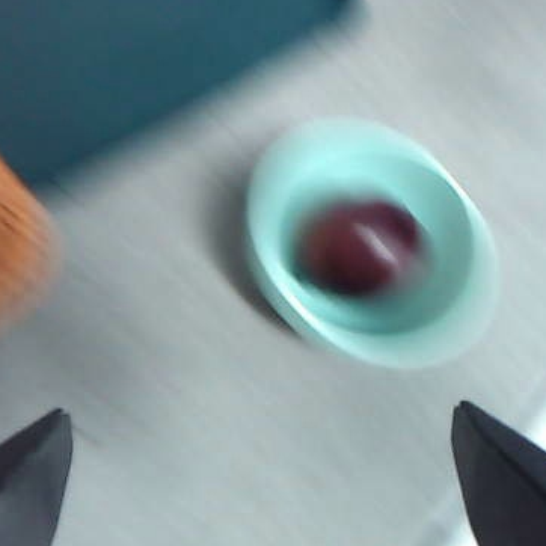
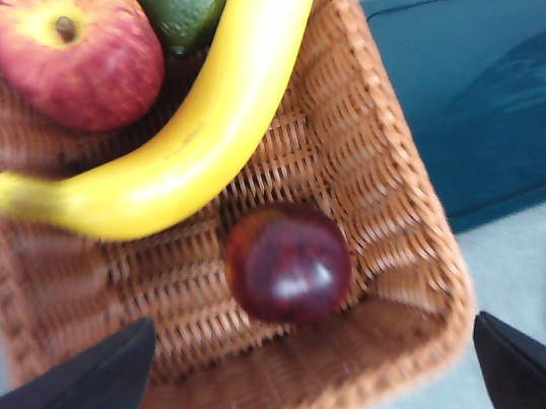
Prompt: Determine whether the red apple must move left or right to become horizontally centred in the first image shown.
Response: left

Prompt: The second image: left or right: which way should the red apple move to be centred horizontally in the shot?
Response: right

